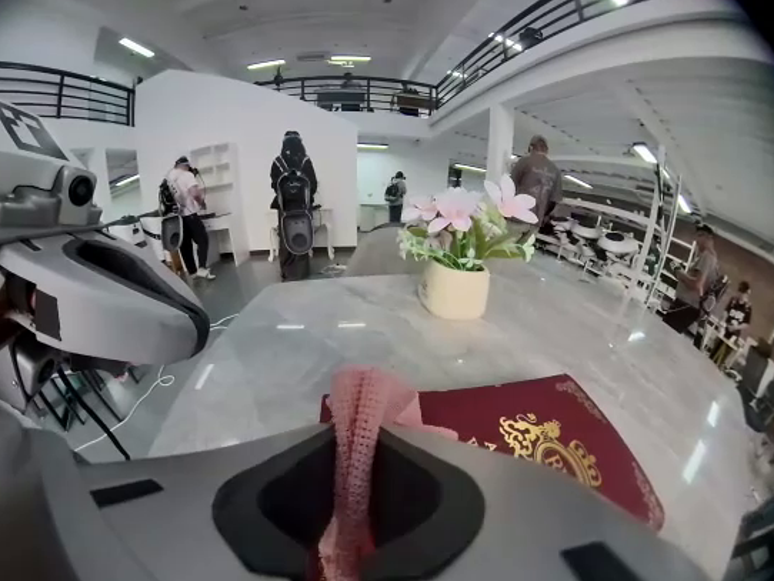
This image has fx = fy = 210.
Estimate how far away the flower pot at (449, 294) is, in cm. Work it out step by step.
Actual size ≈ 7.1 cm
Opposite edges: (449, 319), (456, 272)
Size in pixels = √((456 - 449)² + (319 - 272)²) = 48 px
Depth = focal length · actual size / size in pixels = 210 · 7.1 / 48 = 31.1 cm
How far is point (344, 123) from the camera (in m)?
2.636
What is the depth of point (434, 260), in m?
0.318
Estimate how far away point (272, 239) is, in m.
3.180
